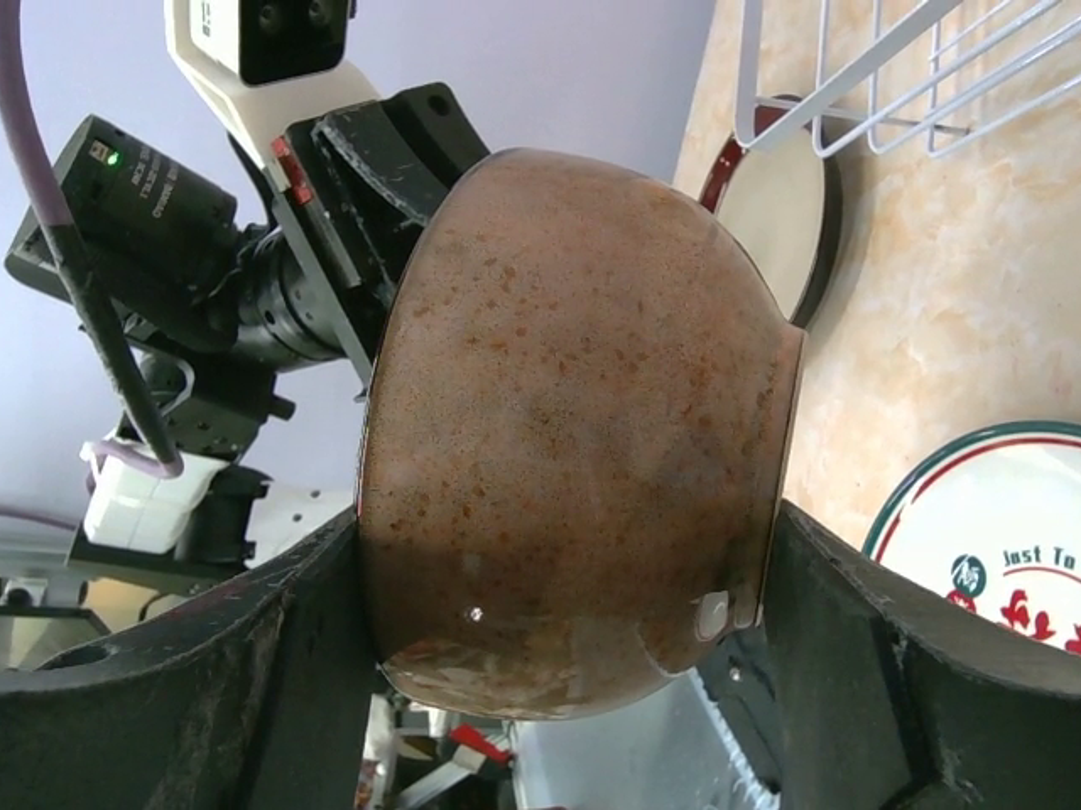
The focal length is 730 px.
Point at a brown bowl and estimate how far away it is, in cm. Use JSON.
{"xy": [586, 370], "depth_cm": 11.5}
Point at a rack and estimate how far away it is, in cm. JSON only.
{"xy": [965, 46], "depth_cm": 36.8}
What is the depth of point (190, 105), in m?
0.669
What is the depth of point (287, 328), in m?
0.275
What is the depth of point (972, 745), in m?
0.065
